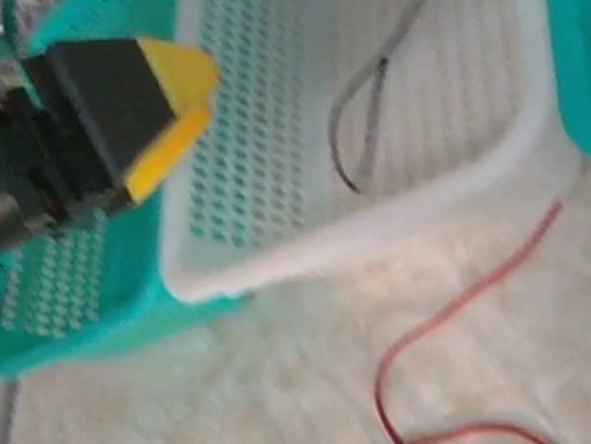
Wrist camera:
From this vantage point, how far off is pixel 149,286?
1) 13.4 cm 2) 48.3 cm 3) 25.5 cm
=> 2
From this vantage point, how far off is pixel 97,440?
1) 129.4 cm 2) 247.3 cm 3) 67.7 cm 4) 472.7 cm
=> 3
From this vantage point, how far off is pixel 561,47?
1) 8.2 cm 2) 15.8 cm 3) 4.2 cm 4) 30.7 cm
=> 4
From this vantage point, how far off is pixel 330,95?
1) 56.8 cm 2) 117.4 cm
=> 1
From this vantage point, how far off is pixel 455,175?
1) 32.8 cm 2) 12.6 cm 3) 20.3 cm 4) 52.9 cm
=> 1
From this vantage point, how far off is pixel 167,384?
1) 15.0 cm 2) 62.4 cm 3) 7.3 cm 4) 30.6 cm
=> 2
